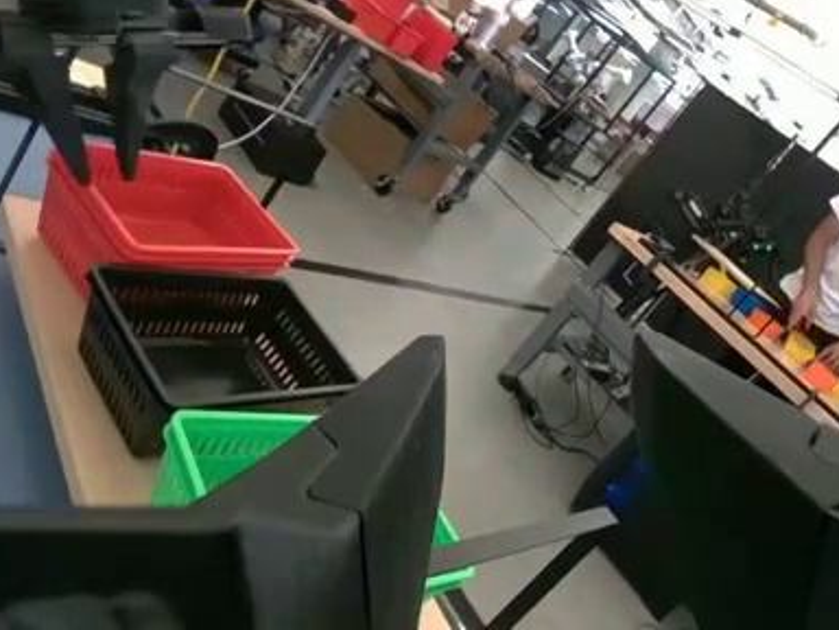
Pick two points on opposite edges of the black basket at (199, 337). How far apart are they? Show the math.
True size ≈ 14.3 cm
Edge pixels: (89, 370), (309, 313)
Size in pixels = √((309 − 89)² + (370 − 313)²) = 227 px
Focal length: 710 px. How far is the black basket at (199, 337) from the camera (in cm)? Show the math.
Distance = focal length × true size ÷ size in pixels = 710 × 14.3 ÷ 227 = 44.7 cm
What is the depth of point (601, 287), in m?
3.048
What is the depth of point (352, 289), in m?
2.689
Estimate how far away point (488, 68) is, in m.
3.582
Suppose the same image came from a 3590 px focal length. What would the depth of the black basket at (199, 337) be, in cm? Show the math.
Distance = focal length × true size ÷ size in pixels = 3590 × 14.3 ÷ 227 = 226.2 cm
